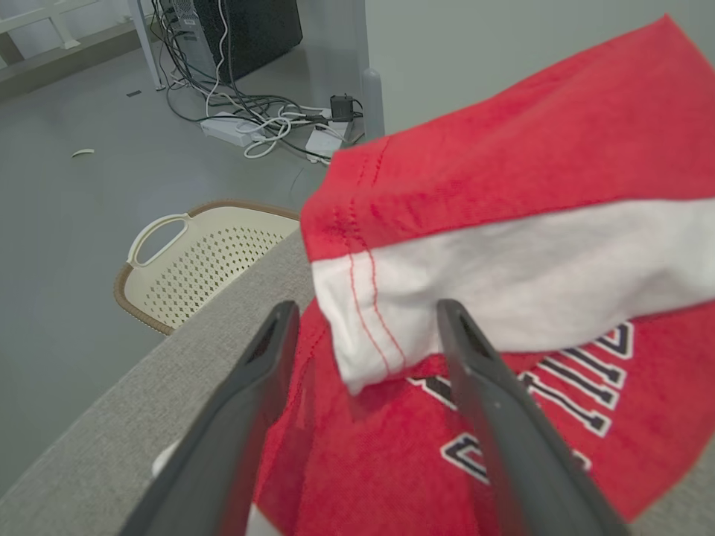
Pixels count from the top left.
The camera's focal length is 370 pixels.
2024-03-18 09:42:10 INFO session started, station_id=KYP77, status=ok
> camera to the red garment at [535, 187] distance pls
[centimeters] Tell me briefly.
In this image, the depth of the red garment at [535, 187] is roughly 8.5cm.
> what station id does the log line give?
it's KYP77
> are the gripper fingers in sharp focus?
no, they look soft and blurry.
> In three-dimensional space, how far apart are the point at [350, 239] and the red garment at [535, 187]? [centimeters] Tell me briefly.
Between the point at [350, 239] and the red garment at [535, 187], the distance is 4.7cm.
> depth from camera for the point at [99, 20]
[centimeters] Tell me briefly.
From where the picture was taken, the point at [99, 20] is about 157.1cm away.
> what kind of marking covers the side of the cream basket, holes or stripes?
holes
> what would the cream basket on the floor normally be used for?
it's normally used for holding or carrying things like laundry.
